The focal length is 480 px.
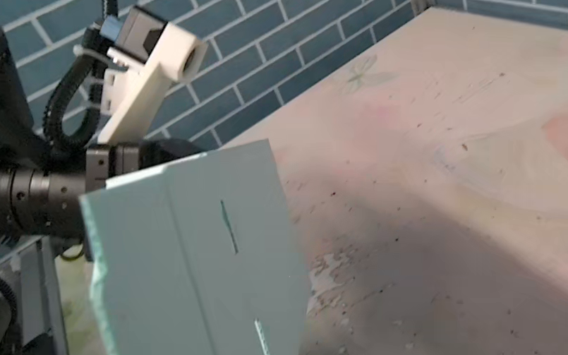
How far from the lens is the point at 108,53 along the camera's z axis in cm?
32.7

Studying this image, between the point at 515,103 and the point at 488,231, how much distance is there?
198mm

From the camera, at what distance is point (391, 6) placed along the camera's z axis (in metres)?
0.882

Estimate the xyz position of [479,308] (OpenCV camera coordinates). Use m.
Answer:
(0.161, 0.099, 0.378)

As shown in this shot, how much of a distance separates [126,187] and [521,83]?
1.862 ft

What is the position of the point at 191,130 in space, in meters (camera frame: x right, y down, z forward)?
(-0.140, -0.072, 0.801)

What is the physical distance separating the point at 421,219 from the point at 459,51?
32.7cm

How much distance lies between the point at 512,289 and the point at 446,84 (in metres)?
0.333

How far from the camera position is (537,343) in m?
0.338

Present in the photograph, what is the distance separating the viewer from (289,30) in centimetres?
80.9

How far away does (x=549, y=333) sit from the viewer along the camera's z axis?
0.339m

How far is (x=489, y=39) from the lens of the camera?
2.201 ft

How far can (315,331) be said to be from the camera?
434 mm

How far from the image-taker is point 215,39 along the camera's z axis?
76.2 centimetres

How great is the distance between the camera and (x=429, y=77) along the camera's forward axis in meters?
0.663

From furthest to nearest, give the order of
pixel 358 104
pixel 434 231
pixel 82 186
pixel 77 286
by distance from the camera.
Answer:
pixel 358 104
pixel 77 286
pixel 434 231
pixel 82 186

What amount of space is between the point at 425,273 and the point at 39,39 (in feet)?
1.825

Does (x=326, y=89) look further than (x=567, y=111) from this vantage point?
Yes

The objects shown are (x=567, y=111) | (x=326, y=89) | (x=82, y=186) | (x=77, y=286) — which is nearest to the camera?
(x=82, y=186)

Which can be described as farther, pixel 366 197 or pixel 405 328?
pixel 366 197

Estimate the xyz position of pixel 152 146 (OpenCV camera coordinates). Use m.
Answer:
(-0.079, -0.019, 0.317)

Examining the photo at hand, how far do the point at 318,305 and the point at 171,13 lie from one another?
470 mm

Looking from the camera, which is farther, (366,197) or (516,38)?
(516,38)
